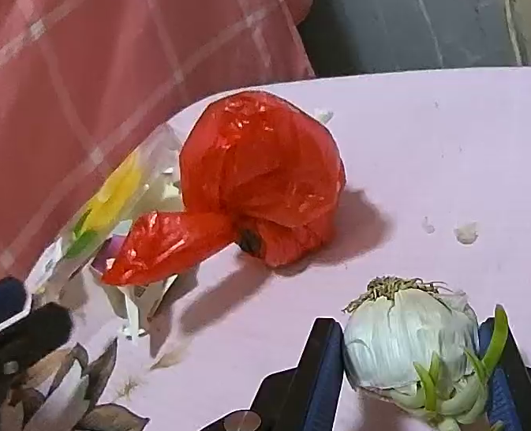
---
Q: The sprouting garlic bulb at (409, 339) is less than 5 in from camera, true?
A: Yes.
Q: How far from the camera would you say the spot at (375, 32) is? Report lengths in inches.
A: 22.0
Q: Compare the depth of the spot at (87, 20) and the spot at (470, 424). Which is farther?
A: spot at (87, 20)
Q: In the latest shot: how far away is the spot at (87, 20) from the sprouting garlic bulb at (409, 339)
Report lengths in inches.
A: 12.4
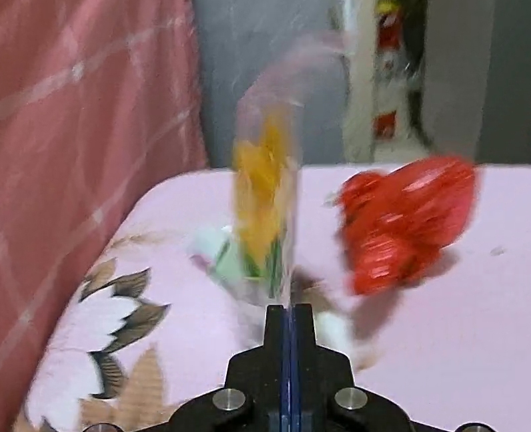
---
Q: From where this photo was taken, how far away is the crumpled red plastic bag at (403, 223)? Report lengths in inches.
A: 7.6
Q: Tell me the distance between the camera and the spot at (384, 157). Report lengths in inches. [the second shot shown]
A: 53.8
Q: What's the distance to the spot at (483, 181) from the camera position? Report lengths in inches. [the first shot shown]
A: 6.9
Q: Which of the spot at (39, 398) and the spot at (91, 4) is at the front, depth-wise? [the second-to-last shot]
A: spot at (39, 398)
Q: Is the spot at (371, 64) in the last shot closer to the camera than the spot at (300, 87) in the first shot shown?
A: No.
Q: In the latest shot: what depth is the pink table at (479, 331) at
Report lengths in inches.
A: 6.9
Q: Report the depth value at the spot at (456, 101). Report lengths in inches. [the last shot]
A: 42.2
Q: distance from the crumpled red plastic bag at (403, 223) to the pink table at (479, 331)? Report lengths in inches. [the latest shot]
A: 2.6
